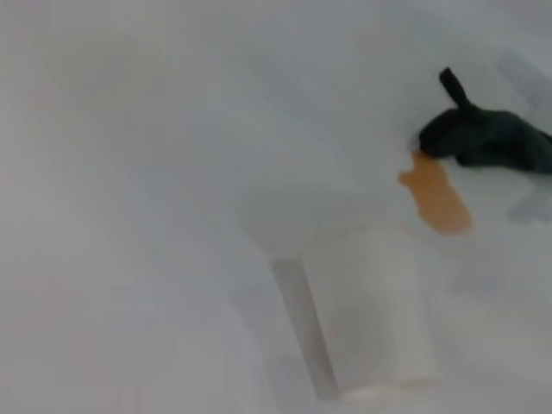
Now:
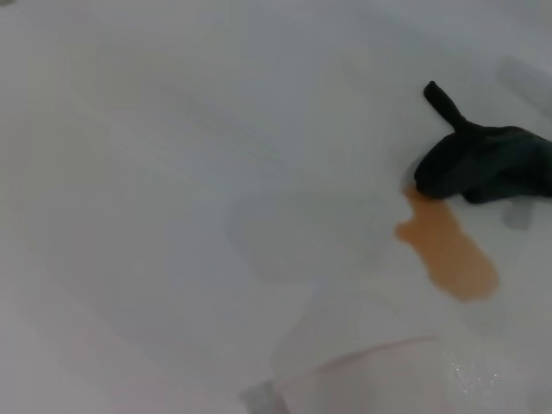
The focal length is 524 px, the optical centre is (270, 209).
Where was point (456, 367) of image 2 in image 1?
[427, 276]
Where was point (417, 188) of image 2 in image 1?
[421, 147]
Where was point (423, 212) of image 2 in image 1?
[421, 166]
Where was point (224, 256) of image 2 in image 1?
[264, 173]
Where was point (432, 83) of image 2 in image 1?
[448, 69]
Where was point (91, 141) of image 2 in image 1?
[171, 76]
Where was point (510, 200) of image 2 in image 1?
[494, 168]
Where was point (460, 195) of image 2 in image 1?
[453, 157]
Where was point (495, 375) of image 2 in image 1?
[456, 287]
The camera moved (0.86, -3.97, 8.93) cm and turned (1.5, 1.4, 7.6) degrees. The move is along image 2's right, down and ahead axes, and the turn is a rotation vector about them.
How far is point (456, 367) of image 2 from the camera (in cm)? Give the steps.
Match in image 1: (427, 276)
Lens distortion: small
Corrected for the turn = (427, 276) rotated by (-1.5, -1.4, -7.6) degrees = (422, 269)
Shift in y = 269 − 367 = -98 px
Pixels from centre = 269 − 209 = 60 px
Depth = (focal length × move down − pixels from centre × move ahead) ÷ shift = (524 × (-3.97) − 60 × 8.93) ÷ (-98) = (-2080.28 − 535.8) ÷ (-98) = -2616.08 ÷ (-98) = 26.7 cm
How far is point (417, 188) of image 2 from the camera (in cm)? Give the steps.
Match in image 1: (421, 147)
Lens distortion: small
Corrected for the turn = (421, 147) rotated by (-1.5, -1.4, -7.6) degrees = (398, 143)
Shift in y = 143 − 188 = -45 px
Pixels from centre = 143 − 209 = -66 px
Depth = (focal length × move down − pixels from centre × move ahead) ÷ shift = (524 × (-3.97) − (-66) × 8.93) ÷ (-45) = (-2080.28 − (-589.38)) ÷ (-45) = -1490.9 ÷ (-45) = 33.1 cm
